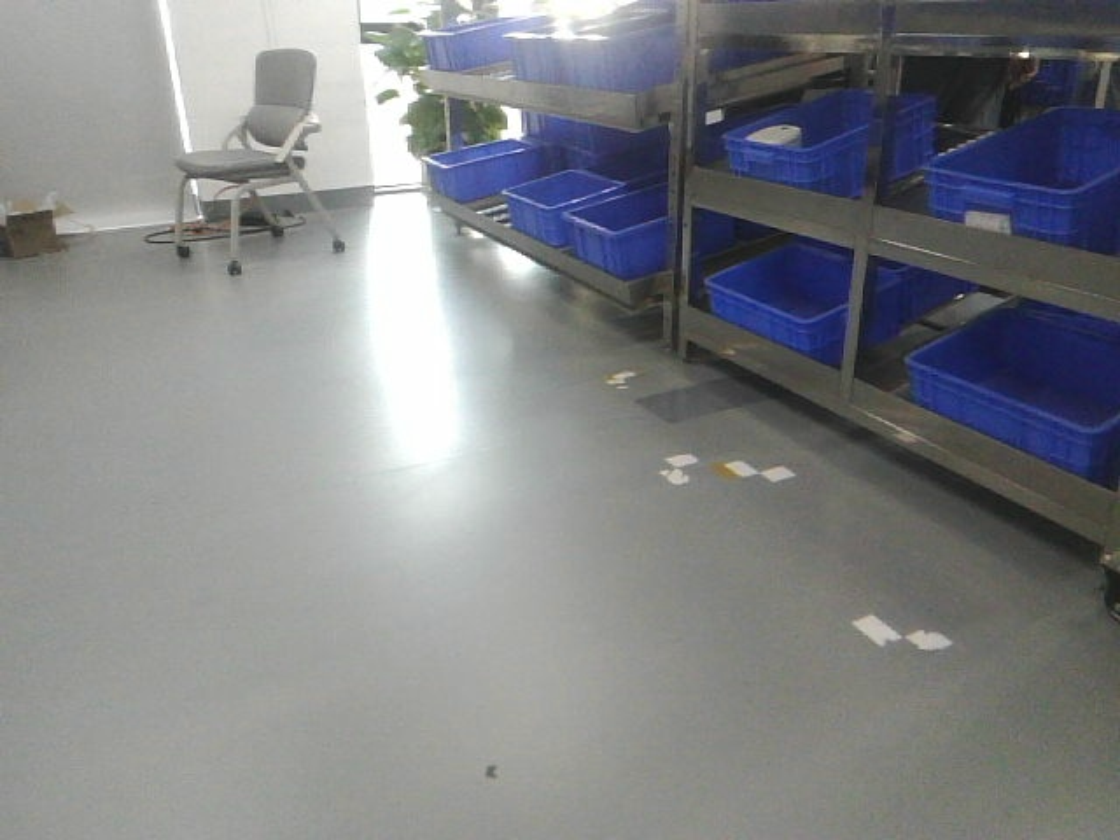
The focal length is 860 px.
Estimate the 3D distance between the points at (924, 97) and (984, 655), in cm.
208.9
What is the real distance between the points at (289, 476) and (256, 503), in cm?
9.8
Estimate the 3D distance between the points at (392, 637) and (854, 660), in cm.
78.0
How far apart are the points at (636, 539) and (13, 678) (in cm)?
112.4
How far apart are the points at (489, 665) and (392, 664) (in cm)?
15.8
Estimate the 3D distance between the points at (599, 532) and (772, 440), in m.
0.588
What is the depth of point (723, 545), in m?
1.732
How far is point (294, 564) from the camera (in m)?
1.695
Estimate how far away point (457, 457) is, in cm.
206.6
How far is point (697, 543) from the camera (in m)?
1.731
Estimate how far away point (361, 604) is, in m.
1.575
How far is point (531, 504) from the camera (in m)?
1.922
